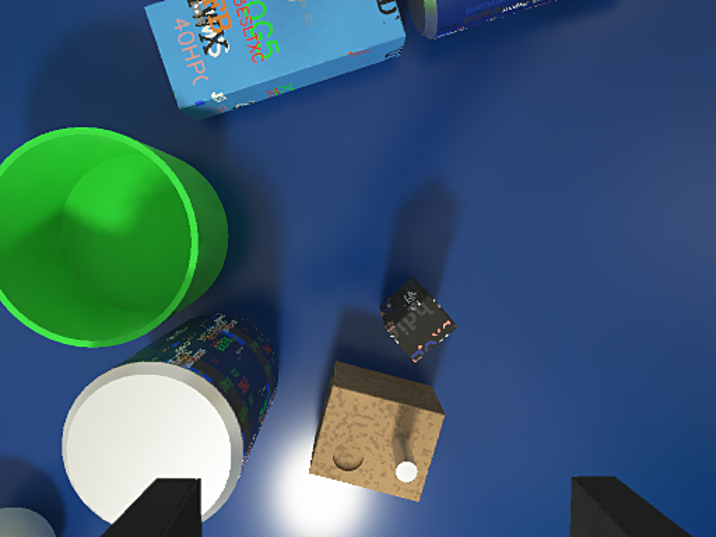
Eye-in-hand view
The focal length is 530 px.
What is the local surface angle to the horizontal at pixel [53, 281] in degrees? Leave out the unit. 88
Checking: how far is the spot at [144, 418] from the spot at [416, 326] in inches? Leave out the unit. 4.9
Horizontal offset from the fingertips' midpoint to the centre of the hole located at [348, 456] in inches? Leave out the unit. 2.2
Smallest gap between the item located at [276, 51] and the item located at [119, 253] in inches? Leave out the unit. 0.9
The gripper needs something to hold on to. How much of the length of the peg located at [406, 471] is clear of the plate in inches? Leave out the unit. 1.3
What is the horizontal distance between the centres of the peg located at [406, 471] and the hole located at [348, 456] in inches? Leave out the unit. 1.1
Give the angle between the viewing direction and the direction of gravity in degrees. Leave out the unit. 6
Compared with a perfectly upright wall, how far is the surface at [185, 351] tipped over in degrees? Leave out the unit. 0
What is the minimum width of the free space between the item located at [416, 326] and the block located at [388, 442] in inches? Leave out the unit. 1.1
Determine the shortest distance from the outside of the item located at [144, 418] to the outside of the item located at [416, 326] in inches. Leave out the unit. 2.7
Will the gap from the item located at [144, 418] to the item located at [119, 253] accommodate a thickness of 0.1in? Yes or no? Yes.
